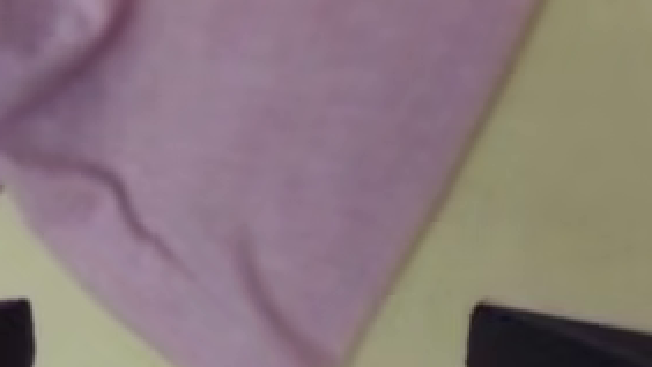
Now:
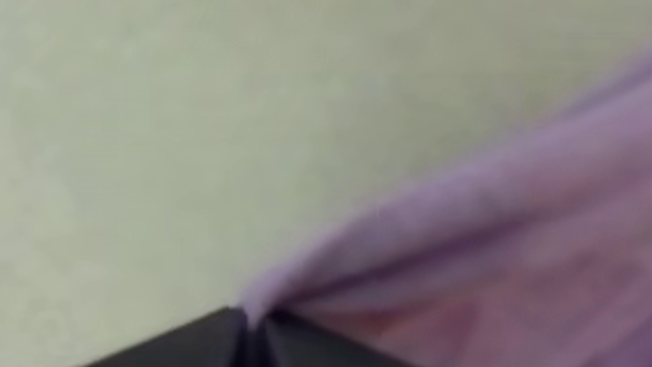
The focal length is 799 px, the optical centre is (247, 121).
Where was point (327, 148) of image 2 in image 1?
out of view
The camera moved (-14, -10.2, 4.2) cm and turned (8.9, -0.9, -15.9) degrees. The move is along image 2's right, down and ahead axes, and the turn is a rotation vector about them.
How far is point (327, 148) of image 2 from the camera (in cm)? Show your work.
In image 1: out of view, so can't triangulate
Depth ≈ 27.6 cm
